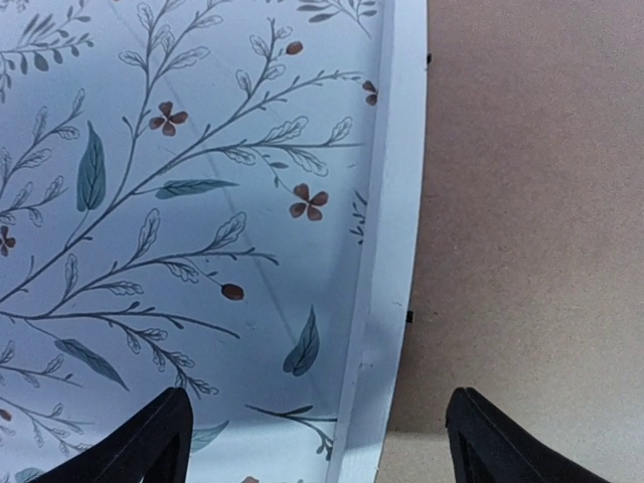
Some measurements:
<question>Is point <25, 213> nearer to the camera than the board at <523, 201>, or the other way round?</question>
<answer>point <25, 213></answer>
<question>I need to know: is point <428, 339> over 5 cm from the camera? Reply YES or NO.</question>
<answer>YES</answer>
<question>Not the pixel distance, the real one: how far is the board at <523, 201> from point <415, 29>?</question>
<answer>9 cm</answer>
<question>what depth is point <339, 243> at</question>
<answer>13 cm</answer>
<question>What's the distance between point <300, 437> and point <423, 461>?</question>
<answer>6 cm</answer>
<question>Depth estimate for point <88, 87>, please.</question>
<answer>11 cm</answer>
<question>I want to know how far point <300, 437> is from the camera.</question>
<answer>12 cm</answer>
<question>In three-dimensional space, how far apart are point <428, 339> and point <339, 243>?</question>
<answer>5 cm</answer>
